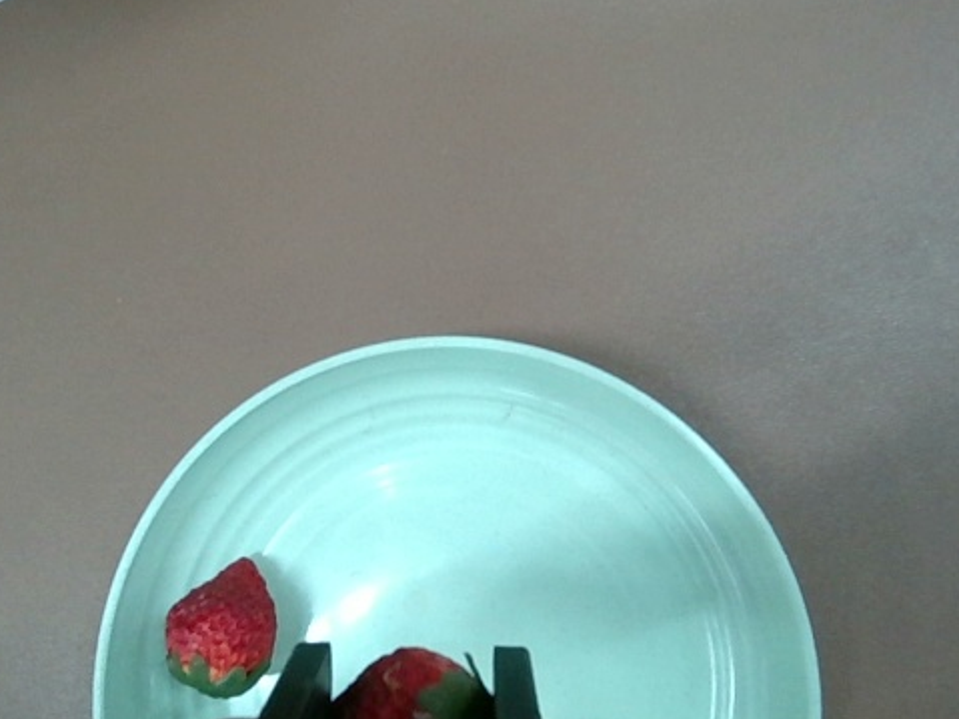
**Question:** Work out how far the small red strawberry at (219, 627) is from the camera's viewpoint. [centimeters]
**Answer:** 21.4

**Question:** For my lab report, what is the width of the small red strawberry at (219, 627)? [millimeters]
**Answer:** 33

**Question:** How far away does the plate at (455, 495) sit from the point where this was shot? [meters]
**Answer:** 0.237

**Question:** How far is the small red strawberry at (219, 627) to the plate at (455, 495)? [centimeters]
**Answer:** 7.7

